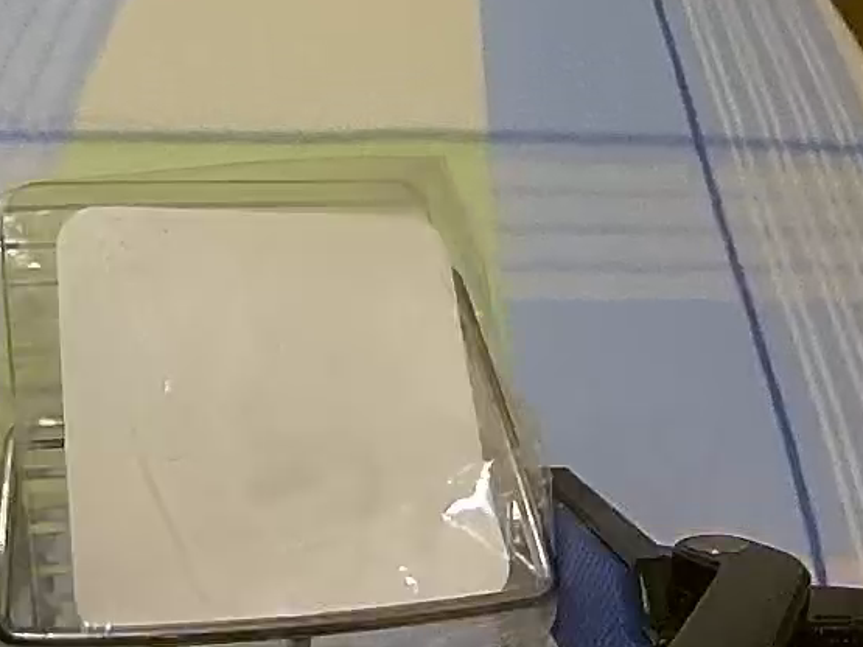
Q: Width across the white card seen at column 263, row 372, please. Use mm. Reply in plain English.
A: 47 millimetres wide.
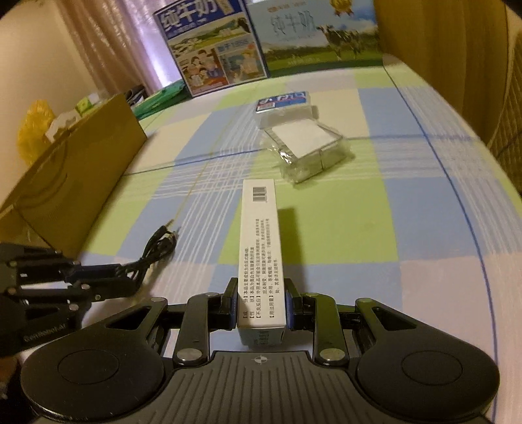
Q: Width across the white box seen at column 261, row 311, please. Use mm. Reply in plain English.
A: 23 millimetres wide.
